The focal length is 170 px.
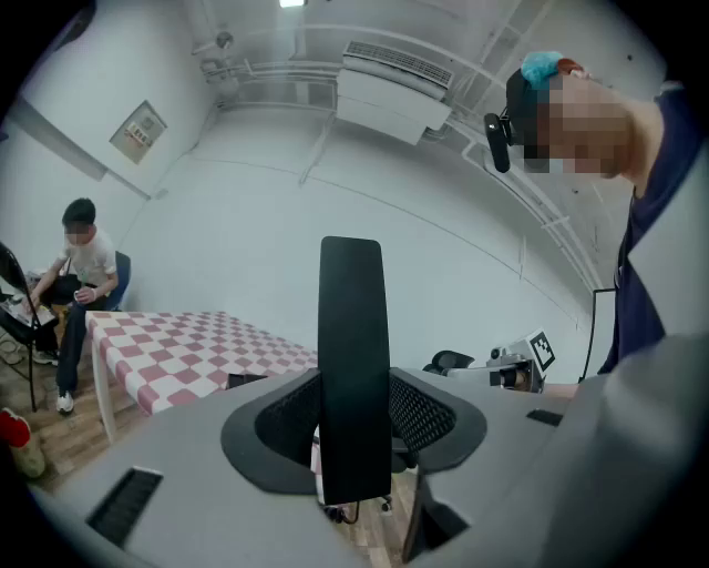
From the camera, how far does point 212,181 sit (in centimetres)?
127.1

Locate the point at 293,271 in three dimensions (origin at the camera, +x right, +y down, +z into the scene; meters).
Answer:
(-0.465, -0.104, 1.246)

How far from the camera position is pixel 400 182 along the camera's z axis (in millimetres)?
1414

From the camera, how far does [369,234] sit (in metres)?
1.327

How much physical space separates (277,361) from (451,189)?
2101mm

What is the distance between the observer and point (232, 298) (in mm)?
1178

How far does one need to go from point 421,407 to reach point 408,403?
1.1 cm

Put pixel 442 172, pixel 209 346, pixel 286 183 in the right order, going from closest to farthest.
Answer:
pixel 209 346, pixel 286 183, pixel 442 172

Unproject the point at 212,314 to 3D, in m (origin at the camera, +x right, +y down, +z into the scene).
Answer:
(-1.001, 0.211, 0.970)

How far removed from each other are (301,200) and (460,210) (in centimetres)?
152.6

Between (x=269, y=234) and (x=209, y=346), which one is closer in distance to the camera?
(x=209, y=346)

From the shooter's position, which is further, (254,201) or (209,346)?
(254,201)

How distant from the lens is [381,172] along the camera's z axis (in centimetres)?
141.3

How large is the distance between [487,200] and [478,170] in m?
0.443

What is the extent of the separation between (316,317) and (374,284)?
3.836 ft

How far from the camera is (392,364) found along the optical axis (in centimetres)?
120.7

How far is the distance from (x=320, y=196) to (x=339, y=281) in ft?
4.809

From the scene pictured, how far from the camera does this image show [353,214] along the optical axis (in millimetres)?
1338

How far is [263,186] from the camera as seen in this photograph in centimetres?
130.9

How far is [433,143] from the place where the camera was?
1523 mm

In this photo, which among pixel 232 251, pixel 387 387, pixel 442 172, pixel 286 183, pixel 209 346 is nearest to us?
pixel 387 387

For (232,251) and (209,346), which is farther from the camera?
(232,251)

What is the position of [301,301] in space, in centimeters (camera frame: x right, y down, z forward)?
(-38.7, 12.4, 122.5)
